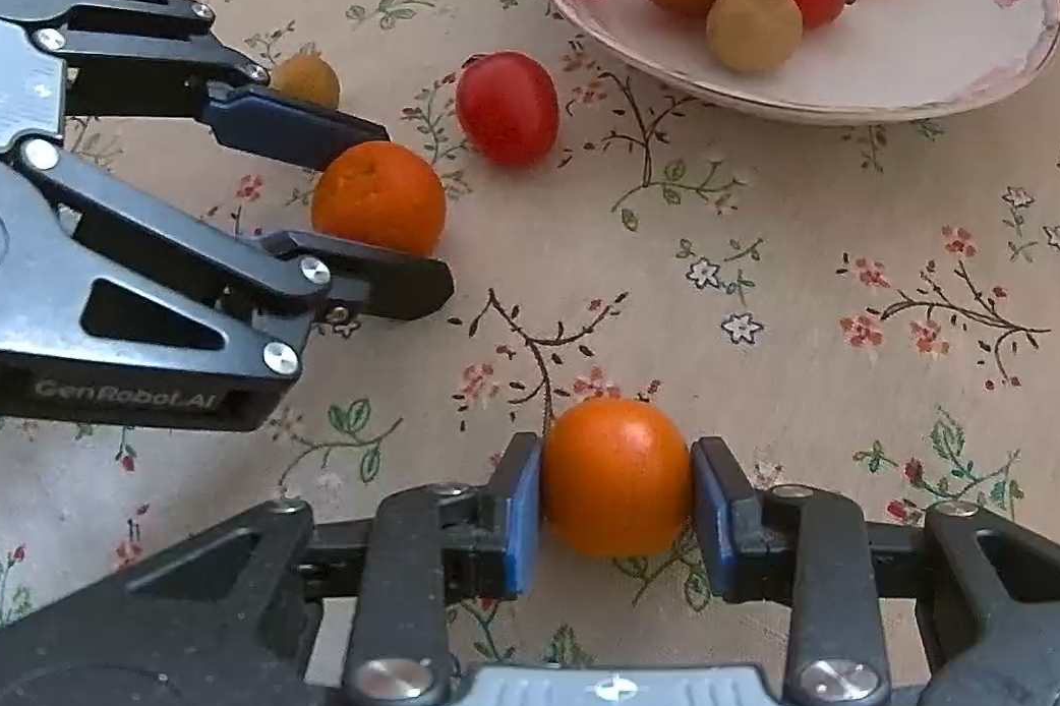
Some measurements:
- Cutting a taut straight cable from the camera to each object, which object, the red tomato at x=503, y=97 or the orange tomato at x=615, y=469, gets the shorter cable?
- the orange tomato
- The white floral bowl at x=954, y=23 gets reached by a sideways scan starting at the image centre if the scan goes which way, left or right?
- right
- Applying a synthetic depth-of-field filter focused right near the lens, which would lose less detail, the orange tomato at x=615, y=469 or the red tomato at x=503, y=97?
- the orange tomato
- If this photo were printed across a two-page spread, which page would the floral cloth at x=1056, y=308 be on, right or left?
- right
